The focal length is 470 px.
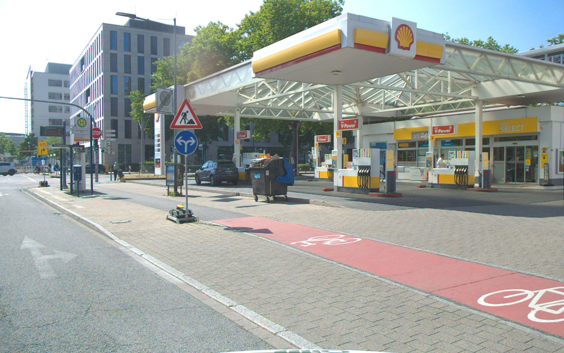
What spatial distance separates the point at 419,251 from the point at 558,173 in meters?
23.2

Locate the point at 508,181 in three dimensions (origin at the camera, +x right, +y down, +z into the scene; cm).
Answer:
(1334, 46, 2847)

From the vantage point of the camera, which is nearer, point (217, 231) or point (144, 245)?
point (144, 245)

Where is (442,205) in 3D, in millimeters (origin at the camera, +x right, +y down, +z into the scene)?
(5263, 1012, 16019)

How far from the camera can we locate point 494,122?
2880 cm

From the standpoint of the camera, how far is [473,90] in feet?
95.2

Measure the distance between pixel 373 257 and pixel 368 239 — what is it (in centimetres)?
154

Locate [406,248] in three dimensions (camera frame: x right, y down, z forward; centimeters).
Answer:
(206, 121, 813)

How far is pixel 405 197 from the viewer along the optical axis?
19.5 metres

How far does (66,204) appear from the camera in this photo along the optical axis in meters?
18.4

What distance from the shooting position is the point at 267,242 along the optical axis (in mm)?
9072

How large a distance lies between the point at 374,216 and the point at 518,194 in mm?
12242

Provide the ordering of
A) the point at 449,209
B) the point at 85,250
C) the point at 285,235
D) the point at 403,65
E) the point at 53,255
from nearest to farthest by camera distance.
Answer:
the point at 53,255 < the point at 85,250 < the point at 285,235 < the point at 449,209 < the point at 403,65

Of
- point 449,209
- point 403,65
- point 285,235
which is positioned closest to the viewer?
point 285,235

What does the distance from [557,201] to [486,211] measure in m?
6.44

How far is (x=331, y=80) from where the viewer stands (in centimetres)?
2170

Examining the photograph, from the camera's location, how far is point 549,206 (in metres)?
15.7

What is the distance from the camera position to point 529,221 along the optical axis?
36.5 feet

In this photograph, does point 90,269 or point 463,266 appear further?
point 90,269

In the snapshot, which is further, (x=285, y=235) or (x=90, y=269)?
(x=285, y=235)

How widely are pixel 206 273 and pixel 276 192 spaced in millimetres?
9713

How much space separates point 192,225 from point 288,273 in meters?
5.46

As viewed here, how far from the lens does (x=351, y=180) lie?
72.3ft
